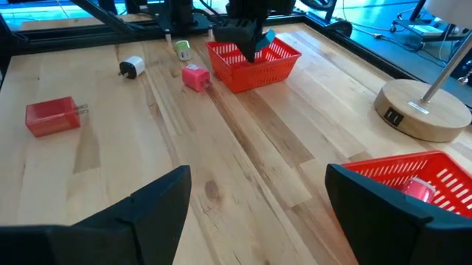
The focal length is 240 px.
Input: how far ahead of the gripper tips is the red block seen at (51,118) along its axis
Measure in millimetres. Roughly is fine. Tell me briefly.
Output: The red block seen at (51,118): 211 mm.
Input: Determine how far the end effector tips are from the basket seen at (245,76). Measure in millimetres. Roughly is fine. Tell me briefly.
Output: approx 331 mm
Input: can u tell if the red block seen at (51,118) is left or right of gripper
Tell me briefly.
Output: Left, I think.
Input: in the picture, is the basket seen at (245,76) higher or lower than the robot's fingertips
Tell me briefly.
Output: The basket seen at (245,76) is higher in the picture.
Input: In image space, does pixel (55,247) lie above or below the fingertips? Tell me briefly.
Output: In the shot, pixel (55,247) is below the fingertips.
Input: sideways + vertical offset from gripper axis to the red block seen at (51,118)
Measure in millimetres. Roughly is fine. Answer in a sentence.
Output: It's 269 mm to the left and 39 mm down in the gripper's frame.
